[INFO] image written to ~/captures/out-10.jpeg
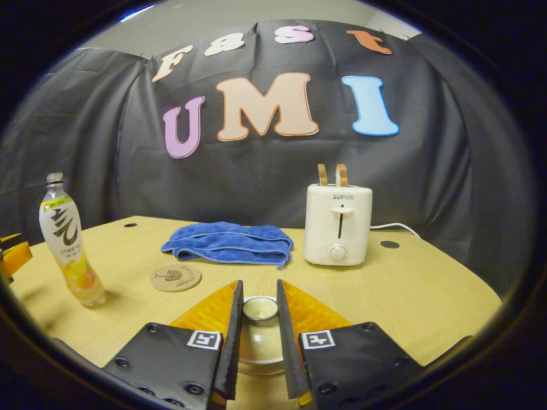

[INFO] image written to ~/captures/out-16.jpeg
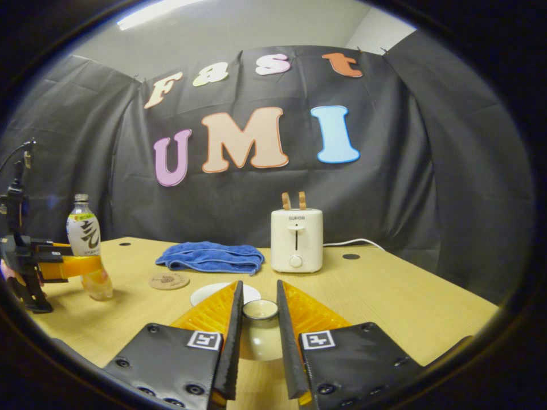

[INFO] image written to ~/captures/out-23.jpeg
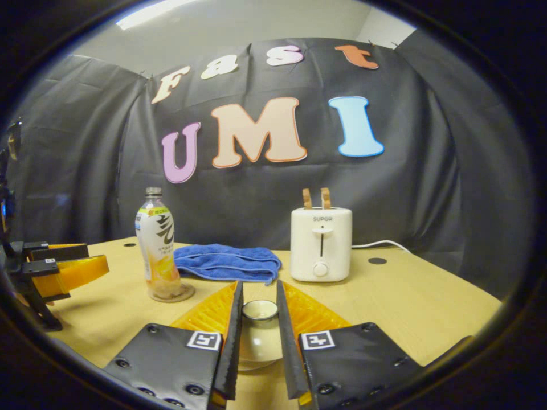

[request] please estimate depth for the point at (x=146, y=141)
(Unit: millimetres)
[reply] 776
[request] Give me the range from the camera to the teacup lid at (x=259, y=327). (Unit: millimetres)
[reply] 100
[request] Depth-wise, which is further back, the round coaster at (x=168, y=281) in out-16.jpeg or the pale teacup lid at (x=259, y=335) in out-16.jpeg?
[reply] round coaster
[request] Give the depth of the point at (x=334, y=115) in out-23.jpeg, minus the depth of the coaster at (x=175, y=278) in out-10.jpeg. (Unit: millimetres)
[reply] 362
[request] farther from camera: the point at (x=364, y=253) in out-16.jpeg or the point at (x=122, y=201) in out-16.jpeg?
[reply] point at (x=122, y=201) in out-16.jpeg
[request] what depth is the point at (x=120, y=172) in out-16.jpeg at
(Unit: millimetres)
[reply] 789
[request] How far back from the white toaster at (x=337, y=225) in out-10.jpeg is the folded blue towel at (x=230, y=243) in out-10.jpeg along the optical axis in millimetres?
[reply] 65
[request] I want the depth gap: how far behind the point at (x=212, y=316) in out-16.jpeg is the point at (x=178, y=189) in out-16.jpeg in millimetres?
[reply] 698
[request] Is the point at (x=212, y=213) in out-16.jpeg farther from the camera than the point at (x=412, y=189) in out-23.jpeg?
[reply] Yes.
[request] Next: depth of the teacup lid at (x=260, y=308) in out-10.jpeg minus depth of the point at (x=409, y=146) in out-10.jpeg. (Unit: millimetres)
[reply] -358
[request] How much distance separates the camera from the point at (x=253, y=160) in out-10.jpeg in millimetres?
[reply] 643
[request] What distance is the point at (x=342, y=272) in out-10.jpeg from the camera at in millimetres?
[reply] 315
